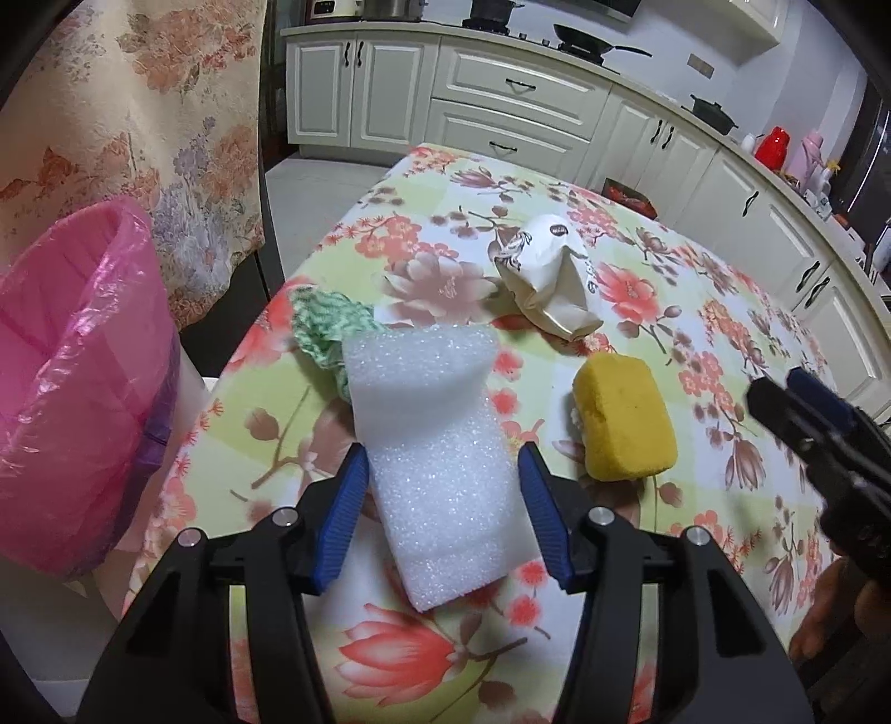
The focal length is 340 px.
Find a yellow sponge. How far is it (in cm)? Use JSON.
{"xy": [623, 426], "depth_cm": 14.6}
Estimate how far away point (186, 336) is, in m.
0.399
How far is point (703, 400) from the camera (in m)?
0.206
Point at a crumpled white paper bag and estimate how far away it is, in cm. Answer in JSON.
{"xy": [549, 284], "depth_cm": 19.3}
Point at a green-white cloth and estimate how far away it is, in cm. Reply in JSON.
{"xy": [329, 329], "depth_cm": 16.0}
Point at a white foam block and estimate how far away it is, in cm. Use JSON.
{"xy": [431, 439], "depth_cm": 11.1}
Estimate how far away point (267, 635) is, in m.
0.041
